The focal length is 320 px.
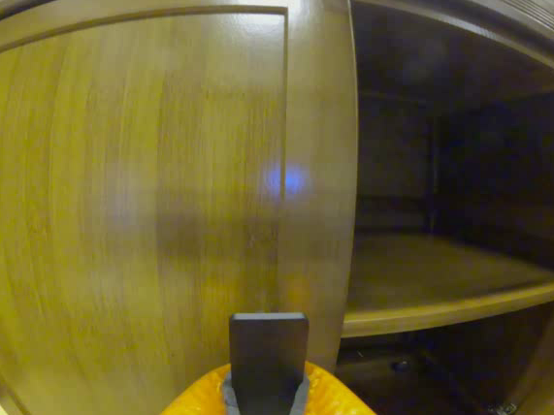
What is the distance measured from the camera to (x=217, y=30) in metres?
0.120

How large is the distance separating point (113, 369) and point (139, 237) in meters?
0.093

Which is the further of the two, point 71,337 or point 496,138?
point 496,138

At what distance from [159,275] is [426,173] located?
0.552 meters

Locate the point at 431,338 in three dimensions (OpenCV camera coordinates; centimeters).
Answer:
(31.2, 29.0, 51.0)

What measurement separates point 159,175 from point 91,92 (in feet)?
0.189

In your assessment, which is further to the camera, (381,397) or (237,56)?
(381,397)

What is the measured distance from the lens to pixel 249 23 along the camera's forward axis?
12.1 centimetres

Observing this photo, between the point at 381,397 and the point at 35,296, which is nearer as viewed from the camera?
the point at 35,296

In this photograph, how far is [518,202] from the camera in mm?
332

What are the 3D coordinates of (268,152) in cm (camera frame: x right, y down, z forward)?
(-0.4, -2.7, 13.1)

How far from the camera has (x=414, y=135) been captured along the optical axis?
0.533 metres

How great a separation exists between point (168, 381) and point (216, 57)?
188mm

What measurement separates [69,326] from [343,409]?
0.462 ft

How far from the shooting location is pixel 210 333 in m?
0.137

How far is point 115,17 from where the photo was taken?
10.9 cm

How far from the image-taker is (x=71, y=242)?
0.400 ft

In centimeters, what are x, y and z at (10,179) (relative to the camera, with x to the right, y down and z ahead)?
(-13.4, -1.8, 11.3)

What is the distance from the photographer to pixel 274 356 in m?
0.109

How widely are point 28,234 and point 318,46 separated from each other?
17.5 cm

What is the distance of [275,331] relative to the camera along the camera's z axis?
11.0cm
